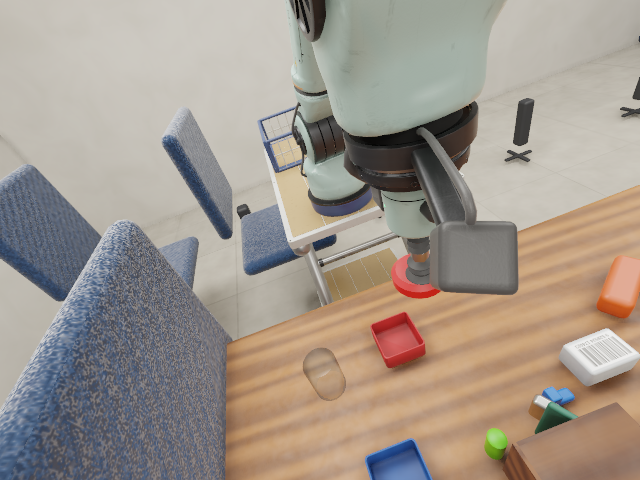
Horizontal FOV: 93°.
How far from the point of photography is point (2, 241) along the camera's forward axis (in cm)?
110.4

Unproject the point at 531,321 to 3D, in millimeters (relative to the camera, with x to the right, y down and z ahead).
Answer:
(445, 171, 633)

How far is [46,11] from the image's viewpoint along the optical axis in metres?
2.153

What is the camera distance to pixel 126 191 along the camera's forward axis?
2996 millimetres

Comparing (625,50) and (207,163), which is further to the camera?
(625,50)

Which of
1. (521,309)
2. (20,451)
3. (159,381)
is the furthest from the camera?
(521,309)

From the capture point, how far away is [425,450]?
20.40 inches

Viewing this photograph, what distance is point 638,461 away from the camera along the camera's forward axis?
0.354 m

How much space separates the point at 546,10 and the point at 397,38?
419.8 centimetres

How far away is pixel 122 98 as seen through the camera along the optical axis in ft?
8.372

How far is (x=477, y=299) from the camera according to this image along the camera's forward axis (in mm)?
705

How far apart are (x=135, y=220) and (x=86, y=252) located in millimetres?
1904

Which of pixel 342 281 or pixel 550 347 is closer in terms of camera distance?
pixel 550 347

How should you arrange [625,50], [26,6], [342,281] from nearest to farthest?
[342,281], [26,6], [625,50]

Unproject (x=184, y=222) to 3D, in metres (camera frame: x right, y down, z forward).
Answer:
(-1.395, -0.180, 3.100)

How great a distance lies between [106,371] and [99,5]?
2928 mm

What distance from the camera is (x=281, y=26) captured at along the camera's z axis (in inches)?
99.45

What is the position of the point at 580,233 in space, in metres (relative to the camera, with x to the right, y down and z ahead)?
(0.662, -0.017, 0.765)

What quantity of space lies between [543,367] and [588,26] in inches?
168.96

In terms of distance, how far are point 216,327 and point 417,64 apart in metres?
0.787

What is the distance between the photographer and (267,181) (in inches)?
129.41

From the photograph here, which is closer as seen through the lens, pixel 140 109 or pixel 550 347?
pixel 550 347

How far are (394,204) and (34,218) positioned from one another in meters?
1.656
